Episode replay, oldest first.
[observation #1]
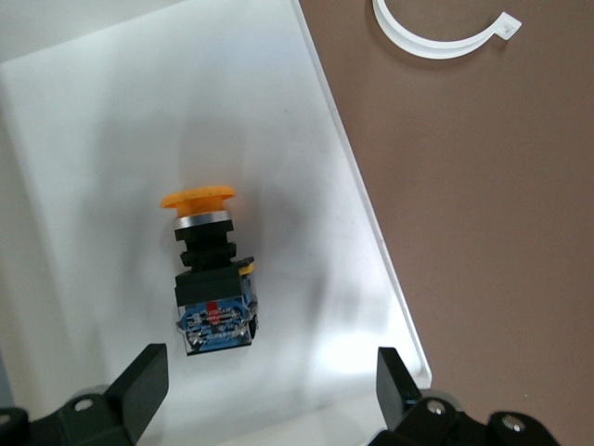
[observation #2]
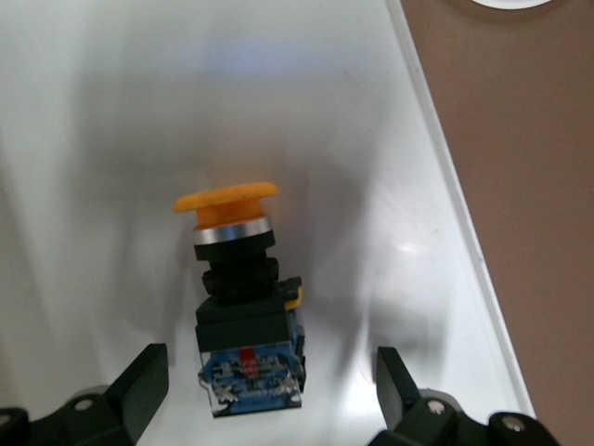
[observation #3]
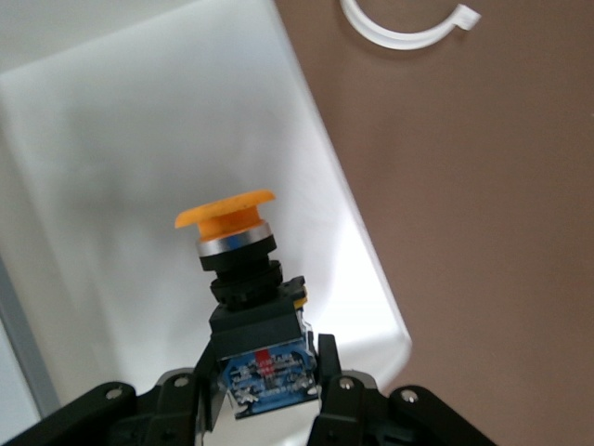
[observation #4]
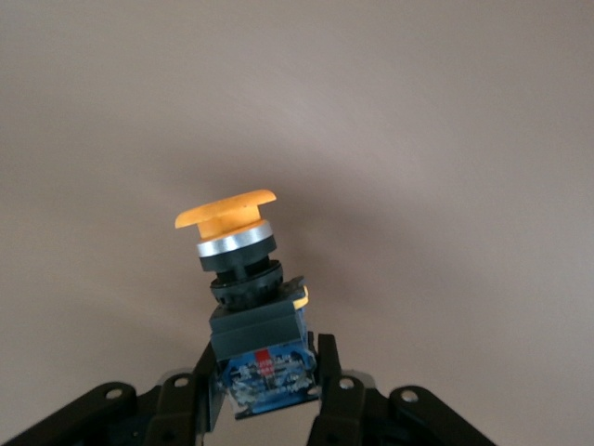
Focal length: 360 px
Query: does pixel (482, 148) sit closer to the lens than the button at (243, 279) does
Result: no
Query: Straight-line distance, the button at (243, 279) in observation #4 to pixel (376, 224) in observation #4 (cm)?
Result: 16.0 cm
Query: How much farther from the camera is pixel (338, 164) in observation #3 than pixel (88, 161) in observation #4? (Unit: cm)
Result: 17.3 cm
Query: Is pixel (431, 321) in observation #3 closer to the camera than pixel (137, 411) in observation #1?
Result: no
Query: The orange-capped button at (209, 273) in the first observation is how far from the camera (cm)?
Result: 17.7 cm
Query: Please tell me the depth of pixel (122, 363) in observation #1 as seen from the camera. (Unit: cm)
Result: 20.7 cm
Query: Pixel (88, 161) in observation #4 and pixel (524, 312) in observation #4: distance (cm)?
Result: 35.8 cm
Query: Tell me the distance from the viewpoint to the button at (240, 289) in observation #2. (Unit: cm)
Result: 12.8 cm
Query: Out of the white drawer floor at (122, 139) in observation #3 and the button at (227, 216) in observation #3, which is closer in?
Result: the button
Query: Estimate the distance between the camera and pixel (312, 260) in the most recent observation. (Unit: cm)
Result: 27.9 cm
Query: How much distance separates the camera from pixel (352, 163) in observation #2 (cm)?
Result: 15.1 cm
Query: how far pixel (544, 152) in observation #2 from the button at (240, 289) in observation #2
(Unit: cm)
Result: 34.6 cm
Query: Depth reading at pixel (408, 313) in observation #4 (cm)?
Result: 28.5 cm
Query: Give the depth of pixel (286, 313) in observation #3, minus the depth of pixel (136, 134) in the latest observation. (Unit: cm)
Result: -13.5 cm
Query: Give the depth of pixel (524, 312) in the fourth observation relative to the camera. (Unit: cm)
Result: 28.1 cm
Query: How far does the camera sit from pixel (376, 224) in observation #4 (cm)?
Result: 27.2 cm
